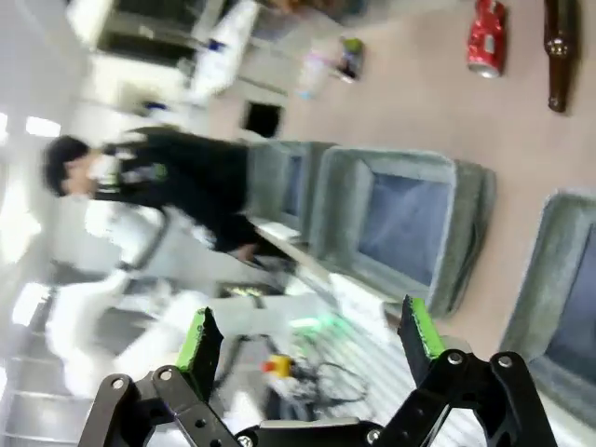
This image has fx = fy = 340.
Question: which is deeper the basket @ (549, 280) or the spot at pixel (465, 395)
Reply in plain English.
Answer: Between the basket @ (549, 280) and the spot at pixel (465, 395), the object deeper in the scene is the basket @ (549, 280).

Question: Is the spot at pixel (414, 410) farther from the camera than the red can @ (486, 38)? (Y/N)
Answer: N

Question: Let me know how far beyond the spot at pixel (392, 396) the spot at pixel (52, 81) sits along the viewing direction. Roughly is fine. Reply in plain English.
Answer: The depth of the spot at pixel (52, 81) minus the depth of the spot at pixel (392, 396) comes out to 2842 mm.

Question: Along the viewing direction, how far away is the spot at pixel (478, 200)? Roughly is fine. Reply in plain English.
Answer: The distance between the lens and the spot at pixel (478, 200) is 405 mm.

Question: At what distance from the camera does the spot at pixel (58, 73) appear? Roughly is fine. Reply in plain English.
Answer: The spot at pixel (58, 73) is at a depth of 3682 mm.

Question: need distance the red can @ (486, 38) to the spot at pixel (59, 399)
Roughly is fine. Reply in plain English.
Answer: The distance separating the red can @ (486, 38) and the spot at pixel (59, 399) is roughly 3987 mm.

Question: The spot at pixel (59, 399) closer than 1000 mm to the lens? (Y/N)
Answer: N

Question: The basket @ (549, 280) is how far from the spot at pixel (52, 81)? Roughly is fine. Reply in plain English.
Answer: A straight line from the spot at pixel (52, 81) to the basket @ (549, 280) would be 5396 mm long.

